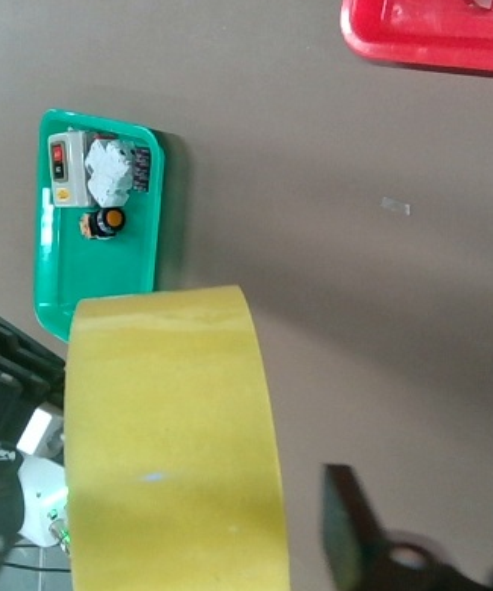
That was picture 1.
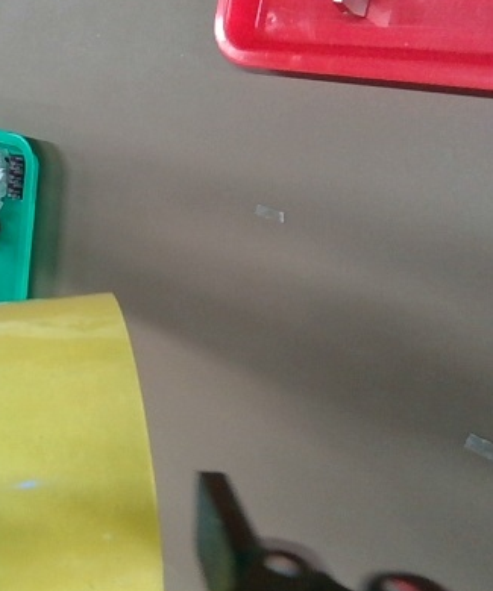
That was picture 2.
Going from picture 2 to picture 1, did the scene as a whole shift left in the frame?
no
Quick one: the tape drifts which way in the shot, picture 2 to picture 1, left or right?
right
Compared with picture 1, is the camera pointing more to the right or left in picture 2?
right
